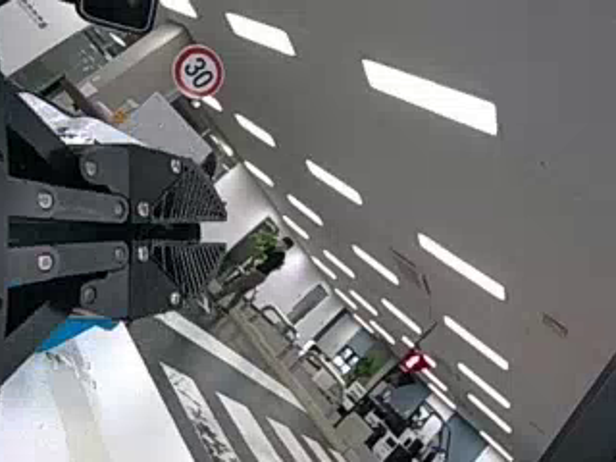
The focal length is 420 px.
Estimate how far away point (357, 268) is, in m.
8.020
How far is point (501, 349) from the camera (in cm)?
575.4
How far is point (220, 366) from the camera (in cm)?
440.8
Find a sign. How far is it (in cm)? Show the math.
Pixel: (199, 62)
Edges: (172, 71), (222, 71)
Size in the image = 222 - 172 = 50 px
Physical size ≈ 44.2 cm
Distance from the camera = focal length × physical size / size in the image = 420 × 44.2 / 50 = 371.3 cm
